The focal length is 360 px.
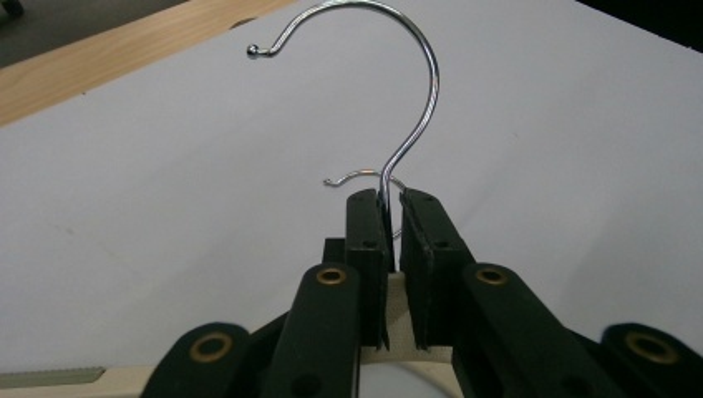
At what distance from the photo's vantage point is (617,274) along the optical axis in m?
0.183

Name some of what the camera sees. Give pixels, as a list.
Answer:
- chrome hook [428, 111]

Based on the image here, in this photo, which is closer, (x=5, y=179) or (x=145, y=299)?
(x=145, y=299)

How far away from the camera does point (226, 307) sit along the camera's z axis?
163 mm

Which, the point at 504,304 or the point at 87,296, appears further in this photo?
the point at 87,296

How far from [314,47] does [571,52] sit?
210 millimetres

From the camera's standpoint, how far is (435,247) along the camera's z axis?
77 mm

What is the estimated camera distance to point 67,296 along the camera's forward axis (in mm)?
162

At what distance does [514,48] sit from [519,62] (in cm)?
1.7

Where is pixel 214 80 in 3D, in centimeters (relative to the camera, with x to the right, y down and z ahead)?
(-9.5, -8.2, 24.9)

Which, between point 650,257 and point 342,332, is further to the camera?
point 650,257

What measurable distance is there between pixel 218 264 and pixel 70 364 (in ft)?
0.223

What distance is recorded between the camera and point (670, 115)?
255 millimetres

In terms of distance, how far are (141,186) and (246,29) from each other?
15.9cm

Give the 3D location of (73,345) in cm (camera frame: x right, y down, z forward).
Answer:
(-11.7, 6.2, 15.0)

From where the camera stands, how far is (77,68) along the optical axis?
27.8cm

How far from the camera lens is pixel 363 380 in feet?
0.488

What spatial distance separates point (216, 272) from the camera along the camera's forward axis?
0.172 m
